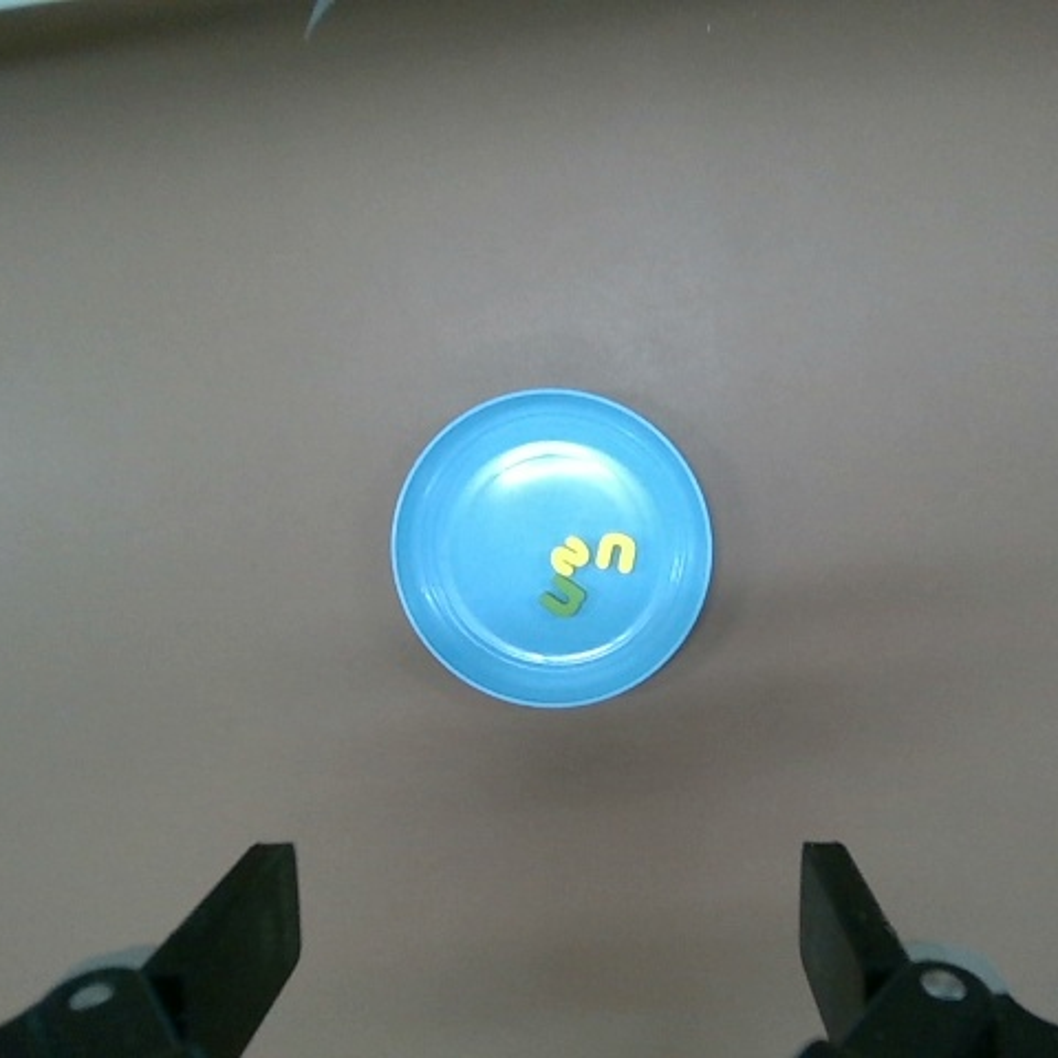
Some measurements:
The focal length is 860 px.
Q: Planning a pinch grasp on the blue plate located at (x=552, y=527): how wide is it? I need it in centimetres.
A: 19.6 centimetres.
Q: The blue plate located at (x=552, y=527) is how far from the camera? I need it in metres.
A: 0.544 metres.
